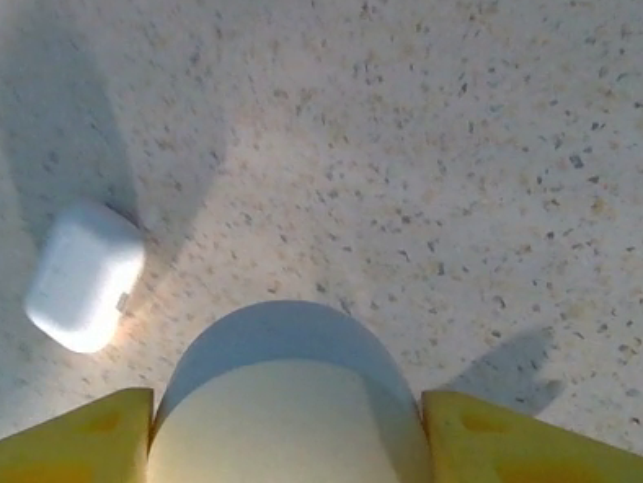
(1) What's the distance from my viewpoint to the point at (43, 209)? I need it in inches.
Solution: It's 11.4 inches away.
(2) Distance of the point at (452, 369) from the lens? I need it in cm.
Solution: The camera is 22.3 centimetres from the point at (452, 369).
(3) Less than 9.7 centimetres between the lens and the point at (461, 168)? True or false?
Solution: False
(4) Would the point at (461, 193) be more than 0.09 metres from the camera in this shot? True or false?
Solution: True
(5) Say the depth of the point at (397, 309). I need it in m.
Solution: Its depth is about 0.230 metres.
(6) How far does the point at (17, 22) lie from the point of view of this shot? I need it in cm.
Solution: Its depth is about 30.1 centimetres.
